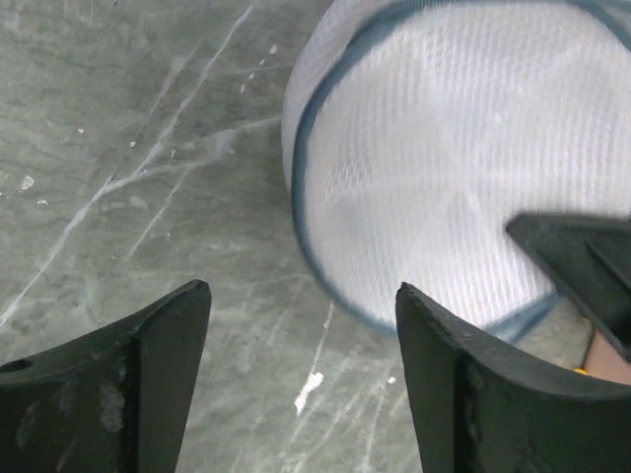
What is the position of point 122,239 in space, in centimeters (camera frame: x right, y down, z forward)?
(-9.8, 0.2, 21.7)

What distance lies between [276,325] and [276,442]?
0.287 feet

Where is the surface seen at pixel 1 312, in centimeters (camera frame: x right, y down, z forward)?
(-14.4, 3.5, 19.4)

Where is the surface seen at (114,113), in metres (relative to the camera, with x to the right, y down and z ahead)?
(-0.097, -0.059, 0.205)

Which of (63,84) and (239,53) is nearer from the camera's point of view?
(63,84)

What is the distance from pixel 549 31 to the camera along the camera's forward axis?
0.170 metres

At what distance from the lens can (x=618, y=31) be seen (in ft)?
0.560

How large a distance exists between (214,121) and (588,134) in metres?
0.183

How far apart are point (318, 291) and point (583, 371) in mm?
429

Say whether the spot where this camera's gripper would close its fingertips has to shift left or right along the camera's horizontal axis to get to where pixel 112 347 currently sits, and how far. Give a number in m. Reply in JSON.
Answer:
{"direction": "left", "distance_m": 0.037}

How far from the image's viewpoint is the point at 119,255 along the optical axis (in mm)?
217

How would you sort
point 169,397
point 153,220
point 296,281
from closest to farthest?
point 169,397 → point 153,220 → point 296,281

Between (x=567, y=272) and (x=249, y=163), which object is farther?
(x=249, y=163)

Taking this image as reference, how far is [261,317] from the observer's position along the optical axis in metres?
0.271

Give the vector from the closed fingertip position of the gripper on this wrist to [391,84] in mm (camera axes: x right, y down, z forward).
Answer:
(36, -81, 25)

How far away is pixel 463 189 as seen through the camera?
0.196m

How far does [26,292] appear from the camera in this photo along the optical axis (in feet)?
0.649

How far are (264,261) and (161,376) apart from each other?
0.163 meters

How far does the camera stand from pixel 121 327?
99mm

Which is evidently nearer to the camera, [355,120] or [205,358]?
[355,120]

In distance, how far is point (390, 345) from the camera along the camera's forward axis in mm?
341

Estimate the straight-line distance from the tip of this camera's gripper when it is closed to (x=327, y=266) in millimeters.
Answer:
49

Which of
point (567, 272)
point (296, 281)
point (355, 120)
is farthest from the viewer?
point (296, 281)

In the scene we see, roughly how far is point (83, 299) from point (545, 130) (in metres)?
0.233

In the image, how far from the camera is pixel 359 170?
18.5cm

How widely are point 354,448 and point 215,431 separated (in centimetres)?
12.9

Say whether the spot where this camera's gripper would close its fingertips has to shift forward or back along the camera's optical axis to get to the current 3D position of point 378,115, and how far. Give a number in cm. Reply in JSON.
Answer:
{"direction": "forward", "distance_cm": 2.9}
